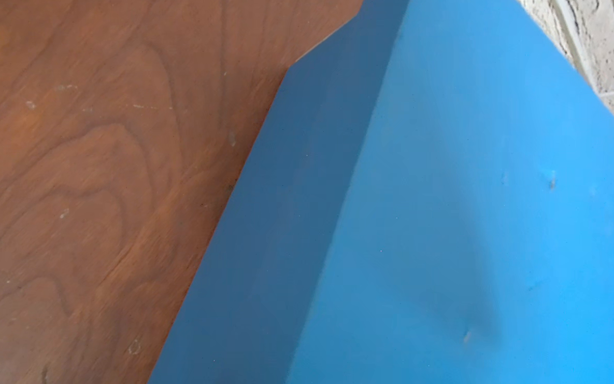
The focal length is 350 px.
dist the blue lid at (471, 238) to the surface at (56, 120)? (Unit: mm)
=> 189 mm
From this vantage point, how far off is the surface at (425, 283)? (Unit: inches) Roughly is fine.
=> 4 in
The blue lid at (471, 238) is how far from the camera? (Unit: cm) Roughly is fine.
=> 10 cm
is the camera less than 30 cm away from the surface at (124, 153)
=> yes
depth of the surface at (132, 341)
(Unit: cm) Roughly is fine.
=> 20 cm
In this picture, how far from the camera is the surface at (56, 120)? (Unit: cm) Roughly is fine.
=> 18 cm
